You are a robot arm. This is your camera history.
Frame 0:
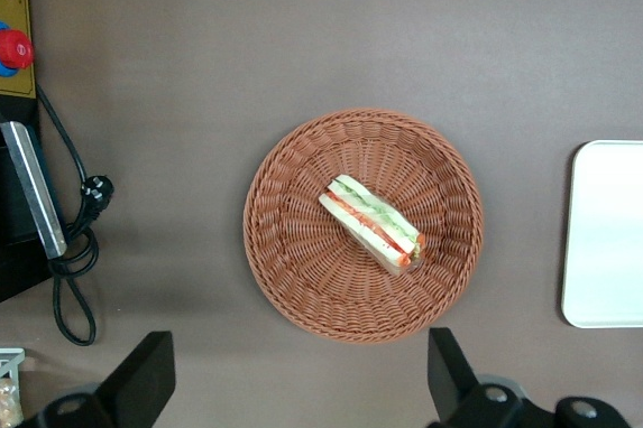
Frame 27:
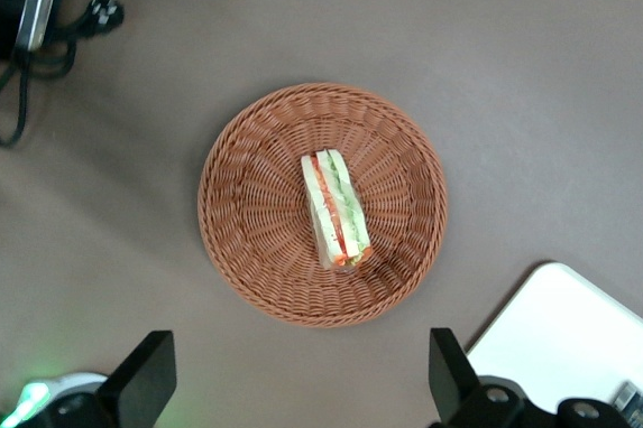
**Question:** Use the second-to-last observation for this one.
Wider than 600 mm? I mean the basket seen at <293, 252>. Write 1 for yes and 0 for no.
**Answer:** 0

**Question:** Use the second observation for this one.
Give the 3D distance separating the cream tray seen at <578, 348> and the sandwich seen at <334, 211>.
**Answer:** I'd say 414 mm.

